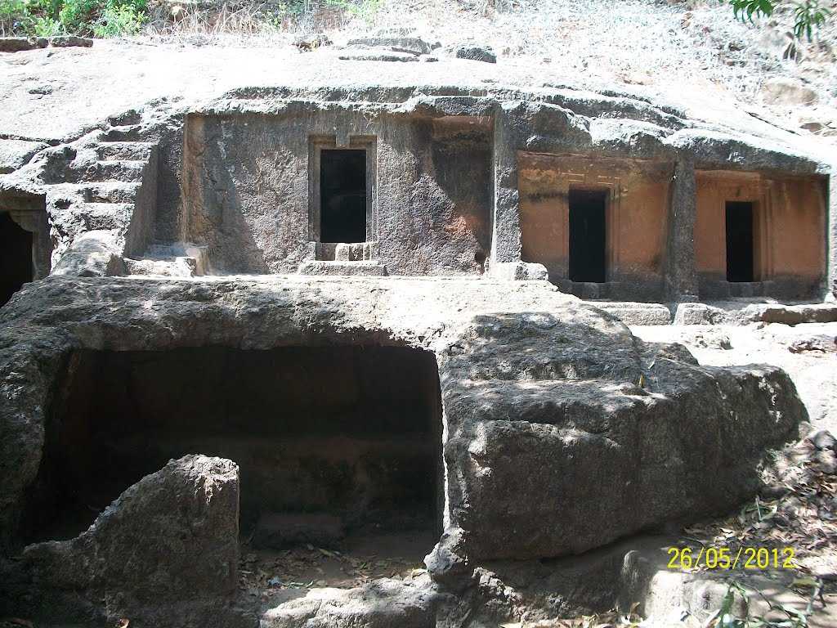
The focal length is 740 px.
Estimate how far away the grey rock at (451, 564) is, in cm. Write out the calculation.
Edge pixels: (451, 527), (451, 592)
Real span ~ 31.8 cm
Apparent span = 592 - 527 = 65 px
Distance from the camera = focal length * real span / apparent span = 740 * 31.8 / 65 = 362.0 cm
